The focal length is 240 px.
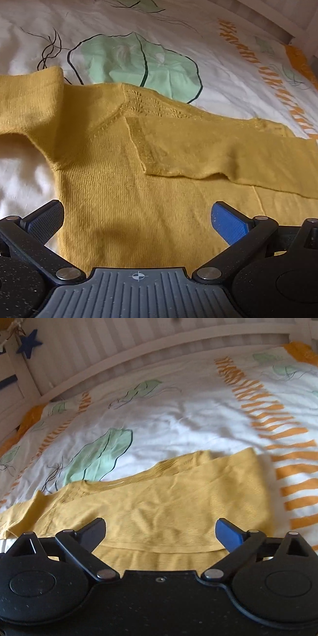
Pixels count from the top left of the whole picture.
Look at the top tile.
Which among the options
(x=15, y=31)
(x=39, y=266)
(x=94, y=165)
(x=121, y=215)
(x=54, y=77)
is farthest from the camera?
(x=15, y=31)

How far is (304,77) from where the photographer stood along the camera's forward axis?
3.012 ft

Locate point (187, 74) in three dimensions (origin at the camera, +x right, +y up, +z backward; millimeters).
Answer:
(53, 149, -402)

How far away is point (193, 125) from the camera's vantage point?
29.8 centimetres

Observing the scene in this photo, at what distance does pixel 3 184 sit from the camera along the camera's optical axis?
6.21 inches

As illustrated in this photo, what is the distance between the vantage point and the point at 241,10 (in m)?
1.040

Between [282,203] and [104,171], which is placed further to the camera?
[282,203]

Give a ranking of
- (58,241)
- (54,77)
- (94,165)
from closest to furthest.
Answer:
(58,241) → (94,165) → (54,77)

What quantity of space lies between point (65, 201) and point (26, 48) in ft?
0.896

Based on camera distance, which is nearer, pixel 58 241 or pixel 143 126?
pixel 58 241

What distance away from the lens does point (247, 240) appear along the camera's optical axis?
82 mm

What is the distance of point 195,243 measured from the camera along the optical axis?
19.1 centimetres

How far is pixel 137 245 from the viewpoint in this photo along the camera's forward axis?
17.0 centimetres

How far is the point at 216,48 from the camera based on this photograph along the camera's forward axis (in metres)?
0.648

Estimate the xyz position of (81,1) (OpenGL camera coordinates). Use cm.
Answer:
(-21.5, 45.8, -55.6)

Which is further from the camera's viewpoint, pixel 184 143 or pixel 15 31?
pixel 15 31

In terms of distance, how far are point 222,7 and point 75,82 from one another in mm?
1081

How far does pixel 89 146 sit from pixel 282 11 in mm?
1397

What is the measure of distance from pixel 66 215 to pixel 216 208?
0.105 meters

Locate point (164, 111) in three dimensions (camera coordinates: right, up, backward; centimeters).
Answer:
(0.9, 6.2, -31.1)

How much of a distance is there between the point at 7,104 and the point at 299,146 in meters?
0.450

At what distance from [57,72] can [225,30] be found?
91.9 cm

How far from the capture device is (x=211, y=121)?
12.87 inches
